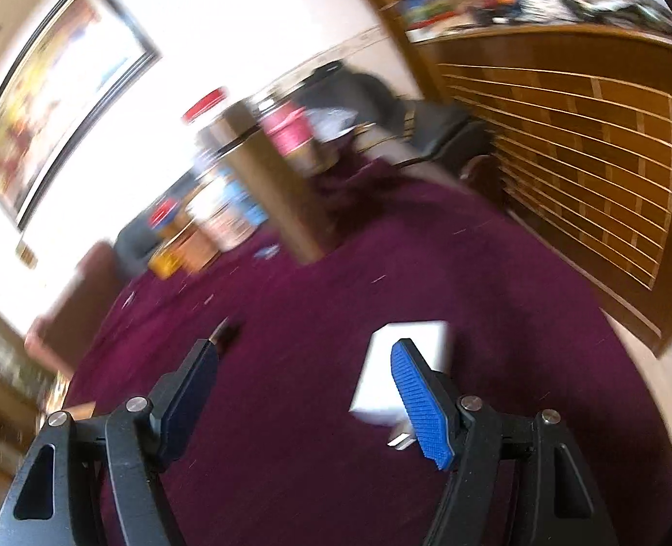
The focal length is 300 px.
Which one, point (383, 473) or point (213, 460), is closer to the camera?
point (383, 473)

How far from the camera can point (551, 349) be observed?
133mm

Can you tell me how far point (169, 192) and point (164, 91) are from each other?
604 mm

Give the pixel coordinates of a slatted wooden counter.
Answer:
(576, 150)

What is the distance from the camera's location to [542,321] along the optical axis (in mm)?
146

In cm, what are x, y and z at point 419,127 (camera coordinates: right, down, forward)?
(33.8, -56.0, 103.6)

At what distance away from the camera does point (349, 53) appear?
133.2 centimetres

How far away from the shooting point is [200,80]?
126.3cm

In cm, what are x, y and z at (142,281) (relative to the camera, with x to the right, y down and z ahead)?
(-52.4, 2.6, 69.2)

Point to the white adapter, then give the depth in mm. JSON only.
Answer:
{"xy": [380, 379], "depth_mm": 164}

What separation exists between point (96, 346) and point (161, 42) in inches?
62.95

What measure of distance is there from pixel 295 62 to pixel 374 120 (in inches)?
22.75

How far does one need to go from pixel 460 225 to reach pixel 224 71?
1637 millimetres

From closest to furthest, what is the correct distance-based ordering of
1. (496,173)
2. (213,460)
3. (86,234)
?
(213,460), (496,173), (86,234)

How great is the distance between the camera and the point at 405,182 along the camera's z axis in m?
0.310

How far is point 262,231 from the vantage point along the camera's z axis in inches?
18.51

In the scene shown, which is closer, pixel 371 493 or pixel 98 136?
pixel 371 493

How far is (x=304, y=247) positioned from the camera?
1.069 feet

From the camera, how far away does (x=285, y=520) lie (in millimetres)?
140
